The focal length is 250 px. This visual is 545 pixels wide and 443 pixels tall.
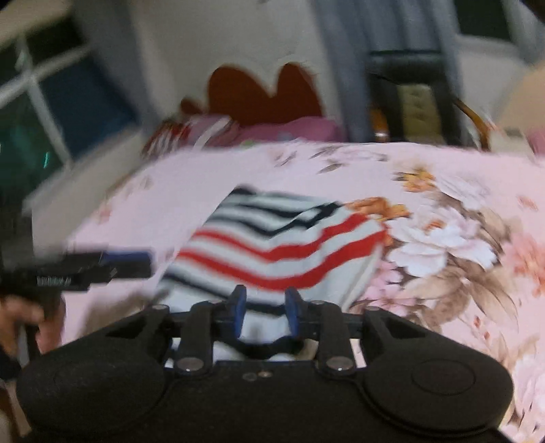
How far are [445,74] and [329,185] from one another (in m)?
1.188

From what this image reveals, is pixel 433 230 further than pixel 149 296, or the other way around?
pixel 149 296

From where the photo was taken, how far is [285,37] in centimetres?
129.0

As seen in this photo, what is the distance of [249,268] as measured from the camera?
274mm

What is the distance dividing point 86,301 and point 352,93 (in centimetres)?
157.7

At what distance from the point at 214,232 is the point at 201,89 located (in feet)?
6.394

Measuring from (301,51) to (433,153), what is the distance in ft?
4.540

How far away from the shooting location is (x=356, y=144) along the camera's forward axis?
18.90 inches

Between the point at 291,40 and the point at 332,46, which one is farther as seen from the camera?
the point at 291,40

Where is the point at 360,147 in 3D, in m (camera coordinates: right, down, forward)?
(0.187, -0.174, 0.467)

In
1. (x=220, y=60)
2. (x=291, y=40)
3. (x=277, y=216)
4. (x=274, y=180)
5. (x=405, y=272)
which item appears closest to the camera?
(x=405, y=272)

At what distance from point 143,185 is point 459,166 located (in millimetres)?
737

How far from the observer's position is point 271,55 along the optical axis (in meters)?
1.407

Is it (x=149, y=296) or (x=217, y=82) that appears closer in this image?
(x=149, y=296)

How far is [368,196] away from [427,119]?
3.571 feet

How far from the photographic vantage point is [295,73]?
1407 millimetres

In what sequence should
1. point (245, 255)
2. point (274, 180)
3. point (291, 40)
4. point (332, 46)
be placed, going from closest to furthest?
point (245, 255)
point (274, 180)
point (332, 46)
point (291, 40)

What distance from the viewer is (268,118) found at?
1.701 metres

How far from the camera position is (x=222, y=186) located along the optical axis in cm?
52.4

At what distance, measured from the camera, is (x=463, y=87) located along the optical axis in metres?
0.951

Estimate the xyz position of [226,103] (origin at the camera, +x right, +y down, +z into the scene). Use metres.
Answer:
(-0.317, -1.008, 1.762)

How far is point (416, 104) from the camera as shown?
3.313 ft

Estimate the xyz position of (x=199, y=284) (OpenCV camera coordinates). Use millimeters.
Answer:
(-73, 55, 265)
